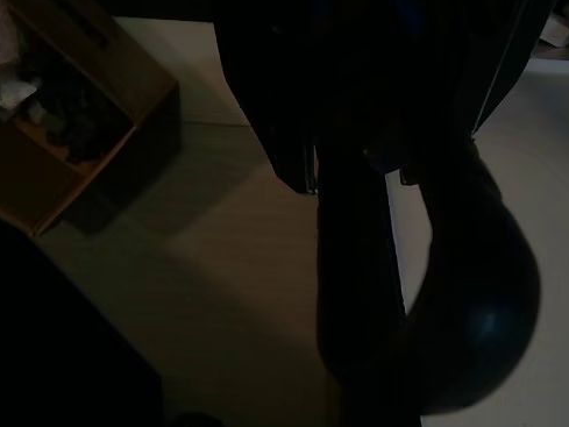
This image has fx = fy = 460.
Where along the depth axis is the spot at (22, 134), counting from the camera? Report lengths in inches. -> 29.7
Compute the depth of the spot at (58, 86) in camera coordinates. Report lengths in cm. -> 68.6
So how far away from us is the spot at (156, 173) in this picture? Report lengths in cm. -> 81.7
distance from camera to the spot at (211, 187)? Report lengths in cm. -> 81.7
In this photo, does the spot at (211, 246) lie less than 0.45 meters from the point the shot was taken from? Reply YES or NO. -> NO
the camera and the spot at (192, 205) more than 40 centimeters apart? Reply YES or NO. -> YES
